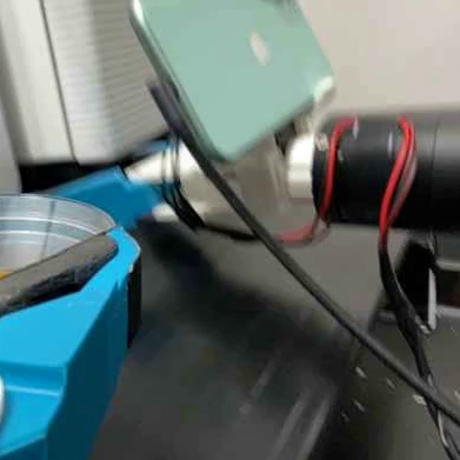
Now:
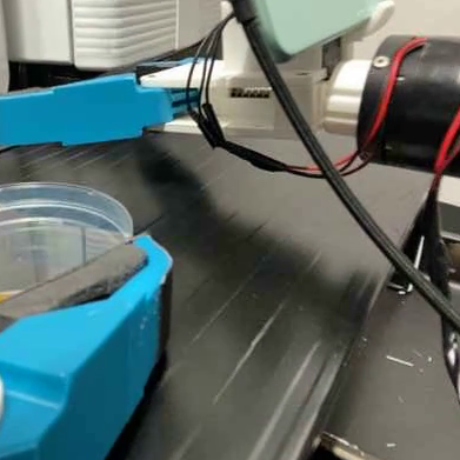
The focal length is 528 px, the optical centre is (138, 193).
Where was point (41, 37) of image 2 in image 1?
[43, 139]
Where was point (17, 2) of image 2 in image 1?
[18, 113]
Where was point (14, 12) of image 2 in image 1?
[17, 122]
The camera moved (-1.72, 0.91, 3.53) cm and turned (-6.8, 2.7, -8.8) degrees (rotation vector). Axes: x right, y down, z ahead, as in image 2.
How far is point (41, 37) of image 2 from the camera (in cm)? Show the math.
In image 1: (43, 139)
Lens distortion: small
Without the rotation = (43, 139) rotated by (6.8, -2.7, 8.8) degrees = (29, 58)
Disparity in y = 58 - 37 = 21 px
Pixels from centre = 58 - 193 = -135 px
Depth = (focal length · move down - pixels from centre · move ahead) / disparity = (528 · 0.91 - (-135) · 3.53) / 21 = (480.48 - (-476.55)) / 21 = 957.03 / 21 = 45.6 cm
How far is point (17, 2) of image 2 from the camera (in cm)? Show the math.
In image 1: (18, 113)
Lens distortion: small
Without the rotation = (18, 113) rotated by (6.8, -2.7, 8.8) degrees = (7, 26)
Disparity in y = 26 - 2 = 24 px
Pixels from centre = 26 - 193 = -167 px
Depth = (focal length · move down - pixels from centre · move ahead) / disparity = (528 · 0.91 - (-167) · 3.53) / 24 = (480.48 - (-589.51)) / 24 = 1069.99 / 24 = 44.6 cm
